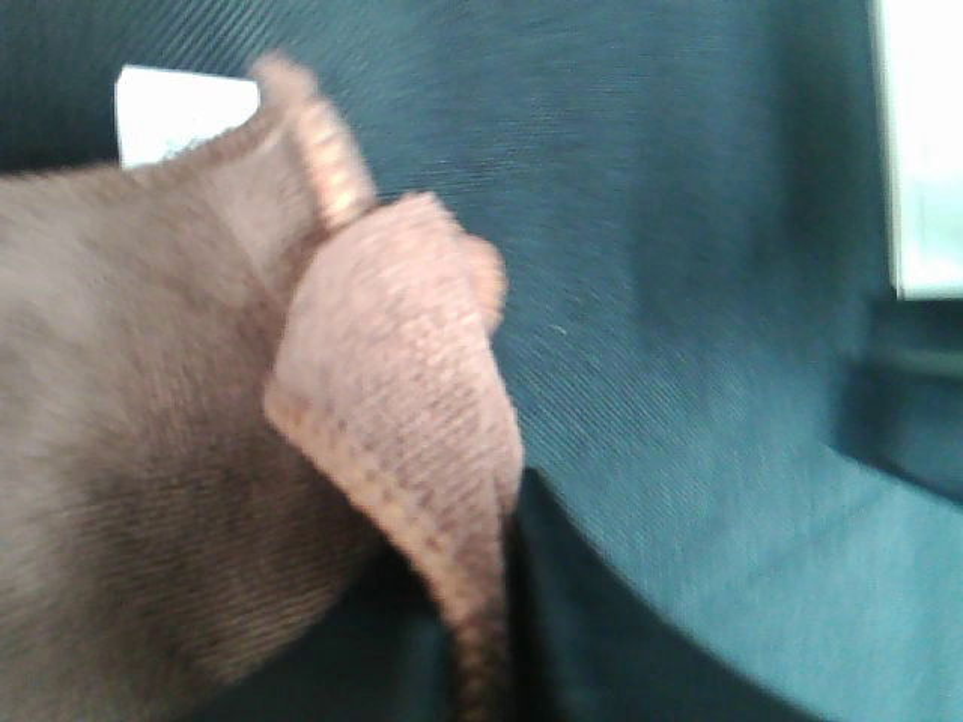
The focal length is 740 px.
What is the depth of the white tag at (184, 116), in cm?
14.3
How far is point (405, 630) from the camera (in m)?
0.074
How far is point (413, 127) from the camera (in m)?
0.181
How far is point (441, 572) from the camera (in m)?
0.088
